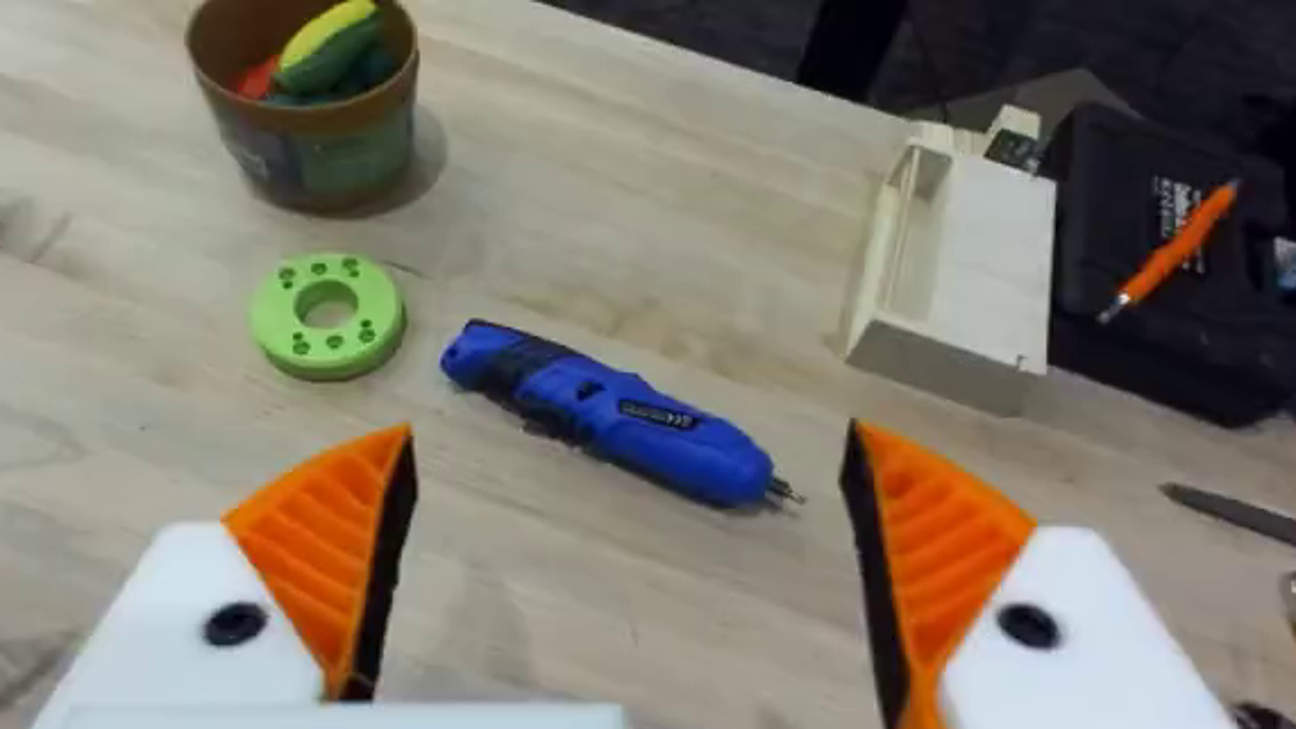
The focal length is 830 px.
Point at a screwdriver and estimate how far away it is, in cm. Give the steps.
Position in the image: (613, 414)
Edges: (449, 343), (792, 494)
Apparent size = √((792 − 449)² + (494 − 343)²) = 375 px
Physical size ≈ 22.2 cm
Depth = focal length × physical size / apparent size = 830 × 22.2 / 375 = 49.1 cm
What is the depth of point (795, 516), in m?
0.498
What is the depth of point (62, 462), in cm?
46.0
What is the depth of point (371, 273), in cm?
52.5
